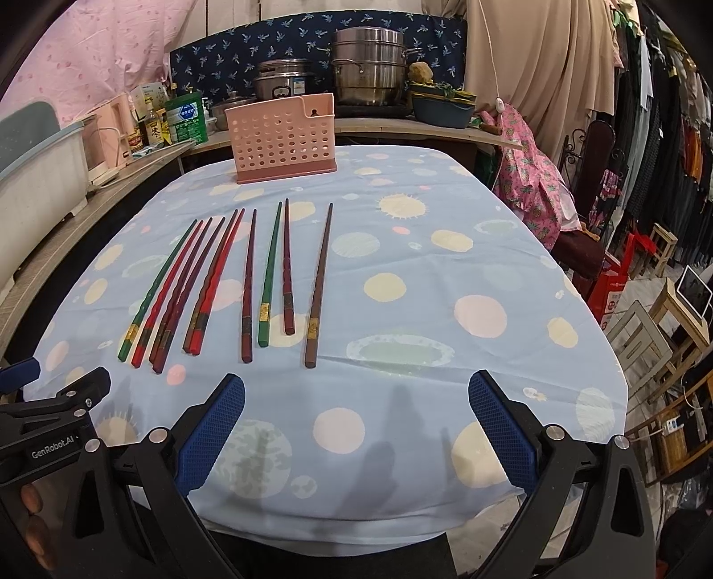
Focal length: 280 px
<question>How far away does the surface at (433,226) sit from the point where this was shot? (in meters) A rough figure will do.</question>
<answer>0.31 meters</answer>
<question>Where along the depth axis is the surface at (410,485), counting from the camera? (in meters) A rough figure will do.</question>
<answer>0.12 meters</answer>
<question>Give me the range from the camera to the surface at (288,347). (in meters) A rough figure will do.</question>
<answer>0.19 meters</answer>
<question>Is the surface at (399,367) nearer to the point the photo was taken from than the surface at (374,148)?</question>
<answer>Yes</answer>
